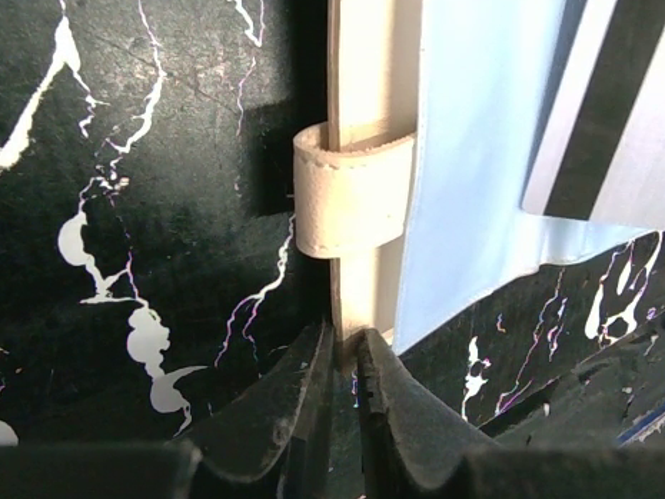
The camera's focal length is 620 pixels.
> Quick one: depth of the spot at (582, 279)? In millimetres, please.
215 millimetres
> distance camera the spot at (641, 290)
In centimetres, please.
24.7 centimetres
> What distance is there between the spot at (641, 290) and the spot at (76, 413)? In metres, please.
0.217 metres
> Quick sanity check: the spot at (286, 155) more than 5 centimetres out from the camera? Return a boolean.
True
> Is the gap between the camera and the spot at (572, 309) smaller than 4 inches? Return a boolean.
False
